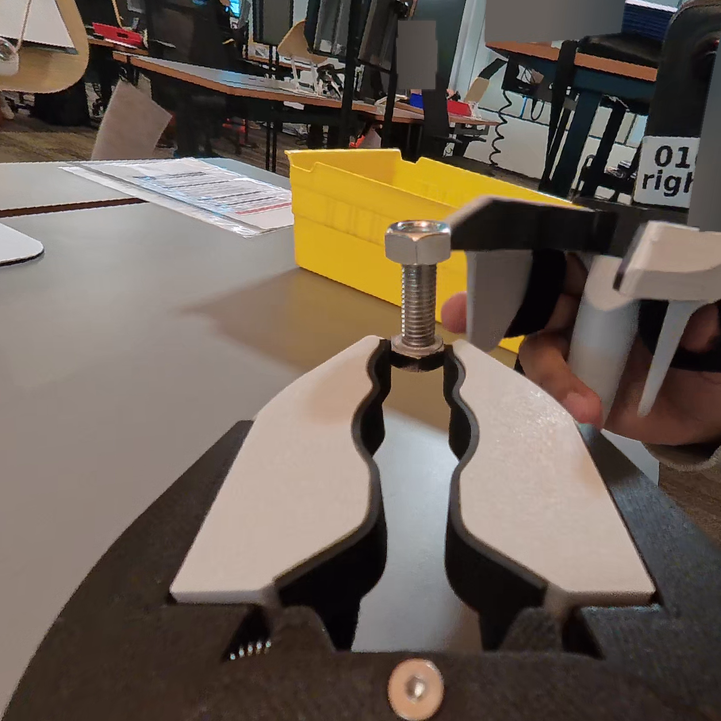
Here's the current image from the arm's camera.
How far off is the upright bolt at (417, 294) from whoever took this picture?
(A) 56 millimetres
(B) 124 millimetres
(C) 83 millimetres
(D) 37 millimetres
B
Depth ordering question: the desk at (81, 360) in front of the labelled sheet at (207, 190) relative to the camera?
(A) No
(B) Yes
B
Looking at this photo, what's the depth of pixel (264, 529)?
(A) 215 millimetres
(B) 126 millimetres
(C) 74 millimetres
C
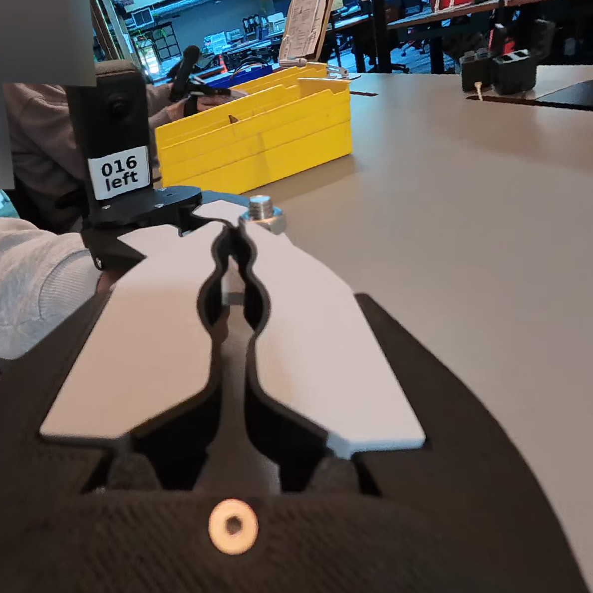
How far off is pixel (543, 171) from whoever took this picture?
(A) 1501 millimetres
(B) 428 millimetres
(C) 802 millimetres
B
Depth ordering question: pixel (182, 320) in front of pixel (498, 319) relative to the camera?
(A) No
(B) Yes
B
Looking at this photo, what's the depth of pixel (106, 123)?
(A) 1263 millimetres
(B) 697 millimetres
(C) 385 millimetres
(D) 212 millimetres
D
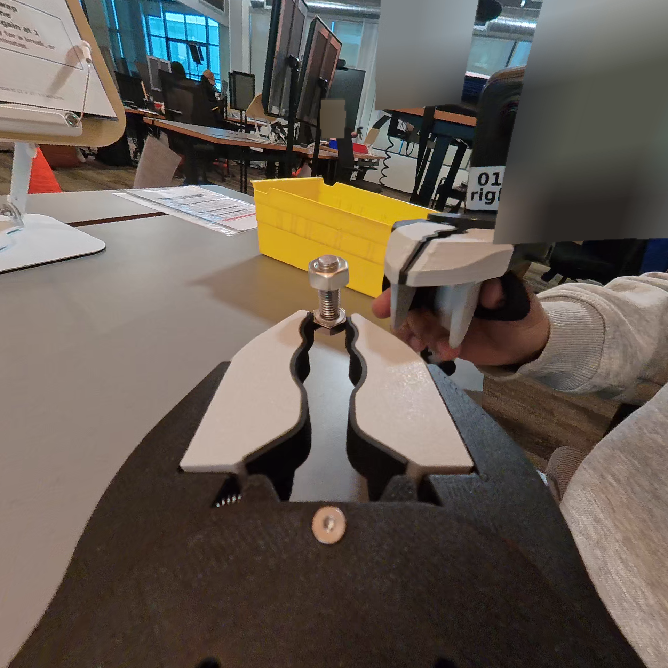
How far off is the white stand at (43, 246) from whoever took this picture?
(A) 342 millimetres
(B) 215 millimetres
A
Depth ordering question: the laminated sheet at (202, 207) in front of pixel (203, 295) relative to the camera?
(A) Yes
(B) No
B
Looking at this photo, what's the depth of the silver nut at (328, 272)?
(A) 115 millimetres
(B) 54 millimetres
A
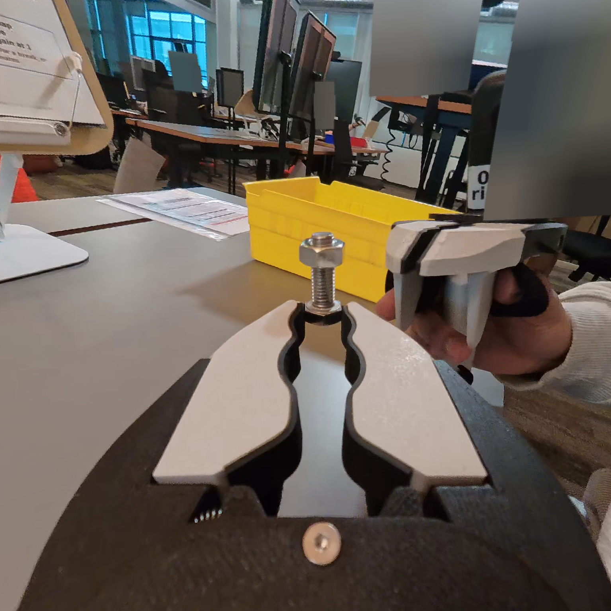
How far off is the laminated sheet at (186, 208) from whoever took this picture?
(A) 1101 millimetres
(B) 682 millimetres
(C) 1776 millimetres
B
Depth ordering question: the hex nut at (321, 252) in front of the document stand at (8, 68) relative to the camera?
(A) No
(B) Yes
B
Looking at this photo, what's the depth of the grey table at (70, 336)?
(A) 156 millimetres
(B) 286 millimetres
(C) 46 millimetres
(D) 85 millimetres
B
